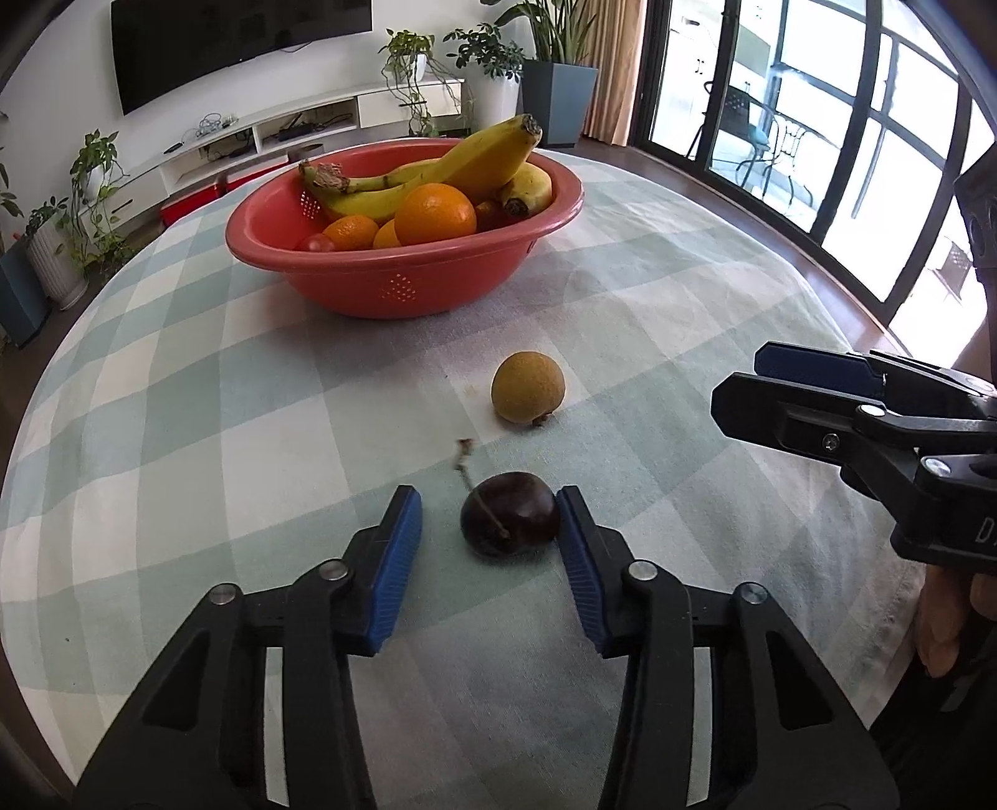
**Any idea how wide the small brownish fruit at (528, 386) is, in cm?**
2.7

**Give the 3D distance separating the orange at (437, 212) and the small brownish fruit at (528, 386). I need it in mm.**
88

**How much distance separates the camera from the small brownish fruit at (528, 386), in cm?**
13.9

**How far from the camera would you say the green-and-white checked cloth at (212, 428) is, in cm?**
14.5

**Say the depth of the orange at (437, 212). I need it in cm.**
15.5

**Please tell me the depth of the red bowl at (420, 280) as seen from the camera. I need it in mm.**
149

